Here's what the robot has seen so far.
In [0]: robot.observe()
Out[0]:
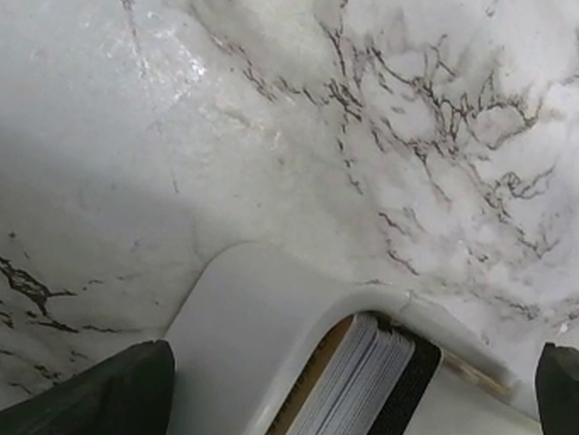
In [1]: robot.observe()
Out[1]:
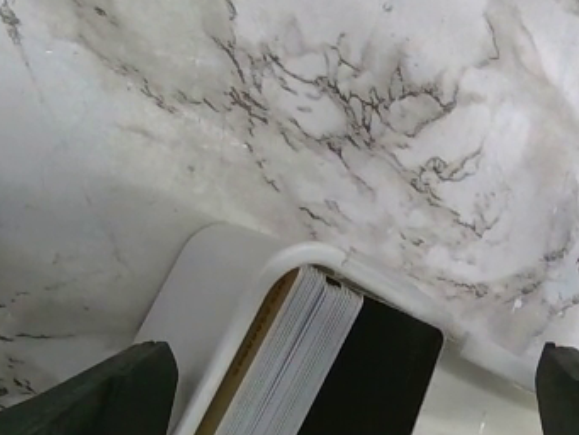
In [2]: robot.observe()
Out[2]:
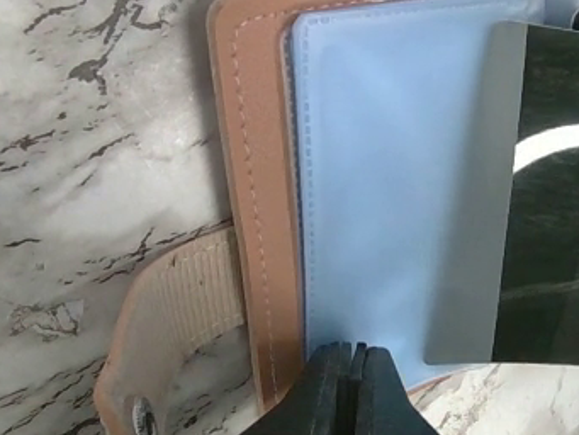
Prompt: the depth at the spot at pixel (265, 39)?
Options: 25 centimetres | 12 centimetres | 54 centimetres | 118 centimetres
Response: 12 centimetres

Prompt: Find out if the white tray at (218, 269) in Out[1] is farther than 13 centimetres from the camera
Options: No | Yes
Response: Yes

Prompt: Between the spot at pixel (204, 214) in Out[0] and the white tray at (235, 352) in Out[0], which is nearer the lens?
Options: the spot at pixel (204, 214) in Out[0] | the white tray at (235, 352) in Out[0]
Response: the white tray at (235, 352) in Out[0]

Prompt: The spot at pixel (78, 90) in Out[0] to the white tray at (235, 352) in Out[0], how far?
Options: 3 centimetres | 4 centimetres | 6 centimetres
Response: 6 centimetres

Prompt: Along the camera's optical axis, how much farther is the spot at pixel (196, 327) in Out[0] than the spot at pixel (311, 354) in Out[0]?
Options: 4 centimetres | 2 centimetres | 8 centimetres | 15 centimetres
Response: 2 centimetres

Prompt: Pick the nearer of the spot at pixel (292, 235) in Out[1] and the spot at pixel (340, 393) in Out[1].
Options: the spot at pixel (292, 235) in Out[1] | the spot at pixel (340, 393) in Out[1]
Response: the spot at pixel (340, 393) in Out[1]

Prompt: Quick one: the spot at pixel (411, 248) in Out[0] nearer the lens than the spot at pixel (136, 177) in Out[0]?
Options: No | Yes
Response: No

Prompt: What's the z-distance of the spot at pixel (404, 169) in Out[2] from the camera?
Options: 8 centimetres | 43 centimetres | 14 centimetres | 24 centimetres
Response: 14 centimetres

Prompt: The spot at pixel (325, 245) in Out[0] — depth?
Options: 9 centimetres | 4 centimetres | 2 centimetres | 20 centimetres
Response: 20 centimetres

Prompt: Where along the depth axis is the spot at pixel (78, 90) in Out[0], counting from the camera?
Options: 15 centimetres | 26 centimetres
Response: 15 centimetres

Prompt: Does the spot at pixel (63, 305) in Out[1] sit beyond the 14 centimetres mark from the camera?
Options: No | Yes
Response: Yes

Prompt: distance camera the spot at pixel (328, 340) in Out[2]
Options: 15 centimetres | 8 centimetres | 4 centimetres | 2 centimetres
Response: 15 centimetres

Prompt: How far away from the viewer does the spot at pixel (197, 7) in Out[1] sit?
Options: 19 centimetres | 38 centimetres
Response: 19 centimetres

